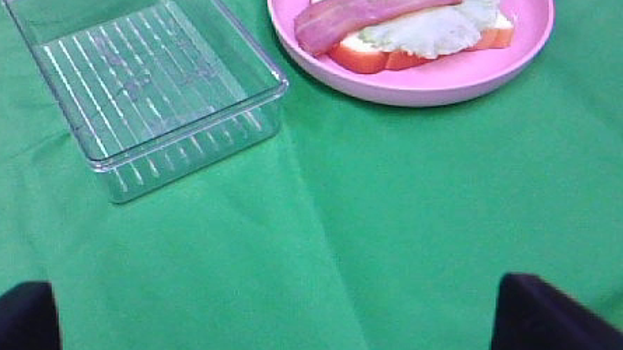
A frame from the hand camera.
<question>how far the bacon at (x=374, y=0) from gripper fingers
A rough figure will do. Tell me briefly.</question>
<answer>About 0.42 m straight-line.</answer>
